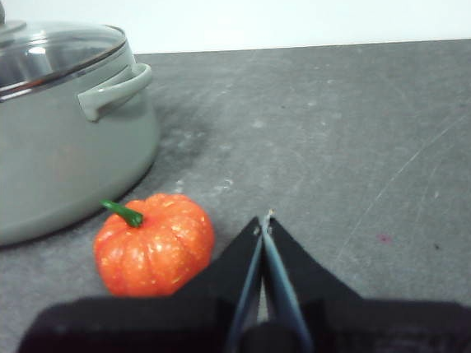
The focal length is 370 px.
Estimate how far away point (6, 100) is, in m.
0.266
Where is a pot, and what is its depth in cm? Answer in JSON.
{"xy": [76, 127], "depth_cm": 30.3}
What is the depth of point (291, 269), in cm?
9.1
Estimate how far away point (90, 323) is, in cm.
5.2
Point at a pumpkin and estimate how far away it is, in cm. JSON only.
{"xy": [153, 245], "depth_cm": 24.1}
